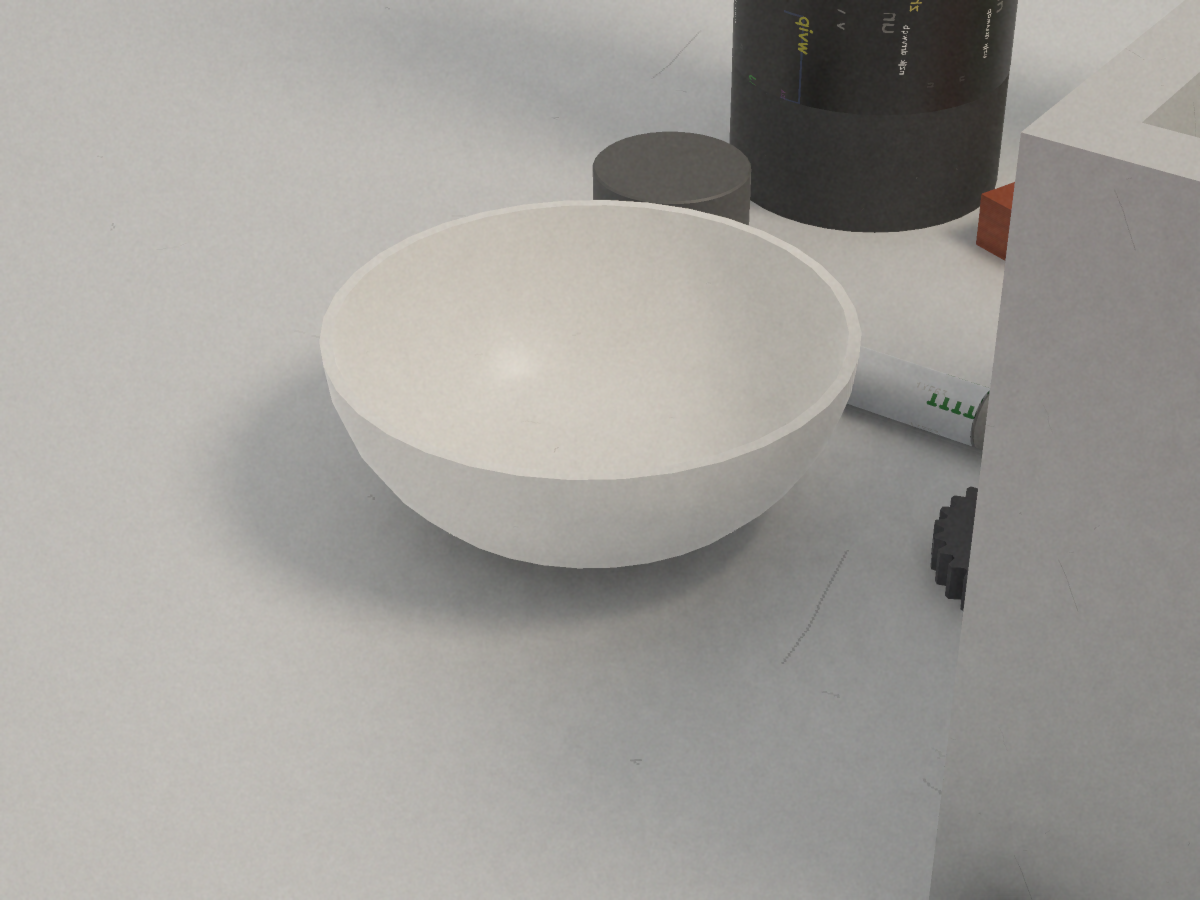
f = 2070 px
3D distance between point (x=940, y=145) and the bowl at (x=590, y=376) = 149 millimeters.
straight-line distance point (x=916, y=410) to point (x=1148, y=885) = 194 millimeters.
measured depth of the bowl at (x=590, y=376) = 561 millimeters.
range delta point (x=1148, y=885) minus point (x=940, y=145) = -259 millimeters.
